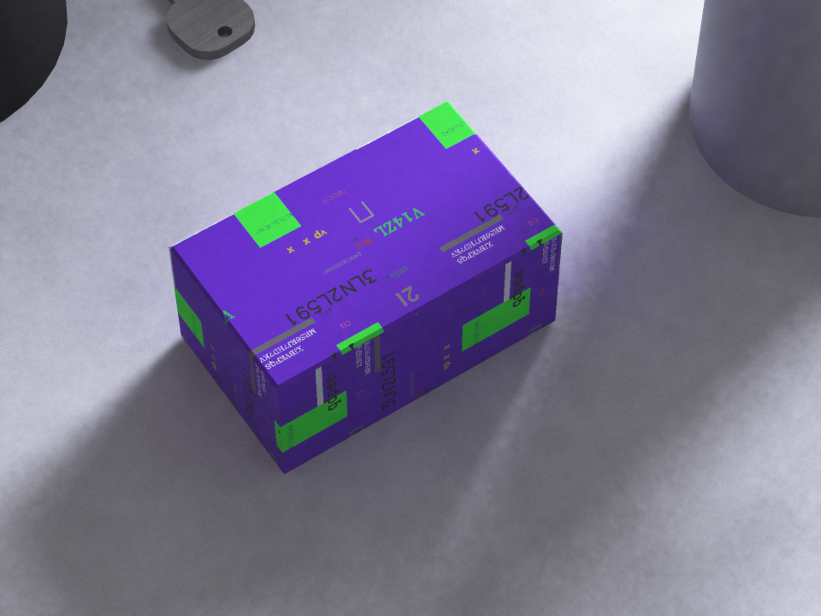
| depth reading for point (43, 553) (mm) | 586 |
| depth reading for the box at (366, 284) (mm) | 581 |
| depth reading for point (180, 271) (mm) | 589 |
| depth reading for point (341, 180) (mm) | 599 |
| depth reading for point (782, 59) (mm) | 597 |
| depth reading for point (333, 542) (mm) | 587 |
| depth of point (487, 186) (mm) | 598 |
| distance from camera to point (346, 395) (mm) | 587 |
